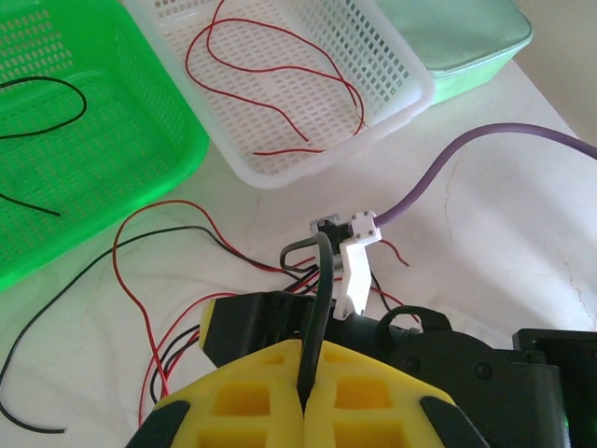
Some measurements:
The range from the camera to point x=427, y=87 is 43cm.
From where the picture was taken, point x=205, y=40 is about 51cm away.
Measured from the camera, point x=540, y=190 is 54cm away.
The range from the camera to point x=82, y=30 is 41cm.
